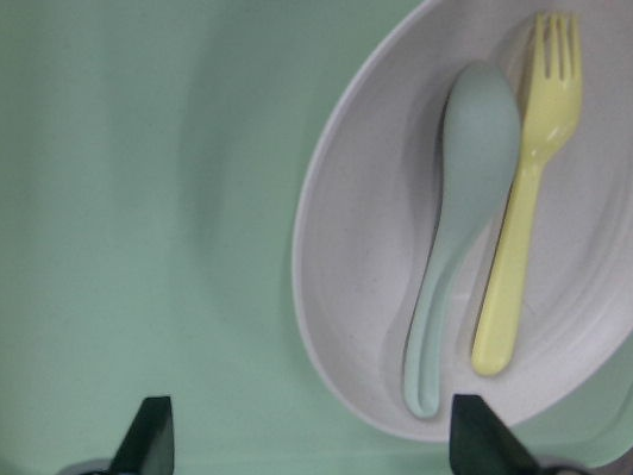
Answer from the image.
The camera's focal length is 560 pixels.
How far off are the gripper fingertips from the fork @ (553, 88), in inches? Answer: 6.6
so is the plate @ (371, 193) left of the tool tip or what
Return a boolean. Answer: false
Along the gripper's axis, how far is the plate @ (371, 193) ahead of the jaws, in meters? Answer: 0.079
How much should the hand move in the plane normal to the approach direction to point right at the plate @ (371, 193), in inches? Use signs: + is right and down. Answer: (1.1, -2.4)
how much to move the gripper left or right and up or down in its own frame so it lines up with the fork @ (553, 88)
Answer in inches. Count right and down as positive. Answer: (3.9, -4.0)
